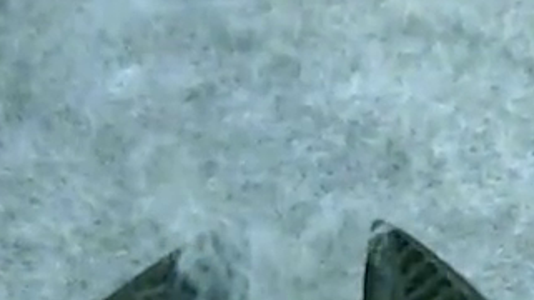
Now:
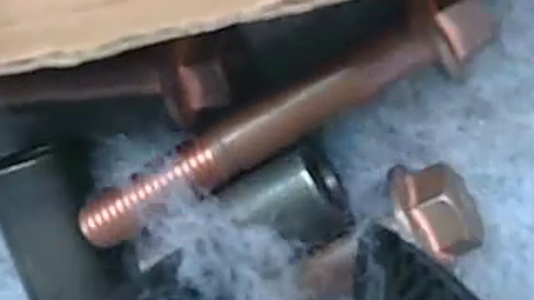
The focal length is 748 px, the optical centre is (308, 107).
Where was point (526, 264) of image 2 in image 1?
[116, 25]
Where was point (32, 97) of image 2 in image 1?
out of view
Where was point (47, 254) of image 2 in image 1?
out of view
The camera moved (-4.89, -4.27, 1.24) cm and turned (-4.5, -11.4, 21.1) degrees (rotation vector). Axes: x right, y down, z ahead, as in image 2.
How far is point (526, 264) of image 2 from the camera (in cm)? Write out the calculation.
Same point in image 1: (116, 25)
Lens distortion: small
Without the rotation = (116, 25) rotated by (4.5, 11.4, -21.1) degrees = (238, 16)
Disparity in x = 238 − 526 = -288 px
Pixels from centre = 238 − 308 = -70 px
Depth = (focal length × move right − pixels from centre × move ahead) / disparity = (748 × (-4.89) − (-70) × 1.24) / (-288) = (-3657.72 − (-86.8)) / (-288) = -3570.92 / (-288) = 12.4 cm
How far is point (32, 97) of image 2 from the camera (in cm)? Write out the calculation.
Same point in image 1: out of view, so can't triangulate
Depth by eye ≈ 12.4 cm
